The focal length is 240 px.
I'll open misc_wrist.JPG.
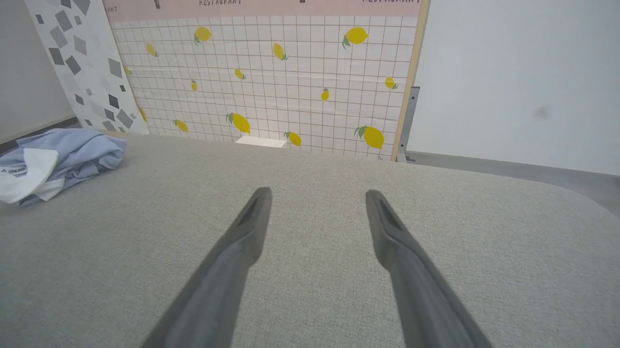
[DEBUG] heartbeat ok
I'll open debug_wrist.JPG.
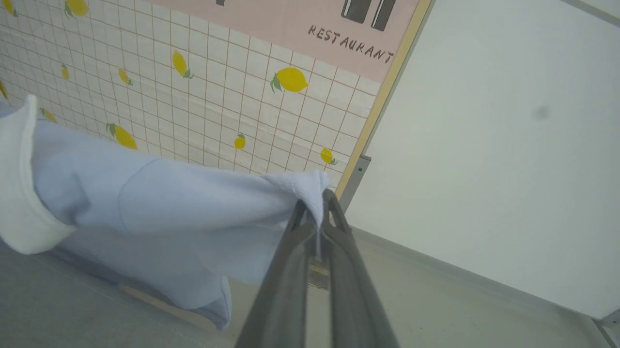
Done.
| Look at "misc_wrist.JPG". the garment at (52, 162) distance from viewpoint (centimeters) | 35.5 |
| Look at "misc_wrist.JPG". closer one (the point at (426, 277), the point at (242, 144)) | point at (426, 277) |
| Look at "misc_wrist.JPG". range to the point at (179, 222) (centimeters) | 31.6 |
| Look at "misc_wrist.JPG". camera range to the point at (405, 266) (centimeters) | 7.2 |
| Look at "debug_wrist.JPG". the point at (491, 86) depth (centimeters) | 59.5 |
